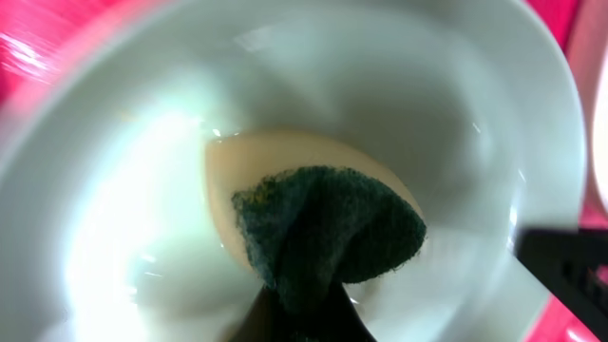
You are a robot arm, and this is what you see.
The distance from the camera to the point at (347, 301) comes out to 0.069 meters.
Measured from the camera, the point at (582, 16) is 0.104 meters away.
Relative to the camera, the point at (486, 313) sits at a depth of 0.141 meters.
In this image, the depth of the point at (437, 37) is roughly 0.092 meters.
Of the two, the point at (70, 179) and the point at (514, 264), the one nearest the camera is the point at (70, 179).
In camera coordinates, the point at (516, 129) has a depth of 0.113 meters.
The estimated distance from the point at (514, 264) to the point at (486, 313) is 0.026 meters.
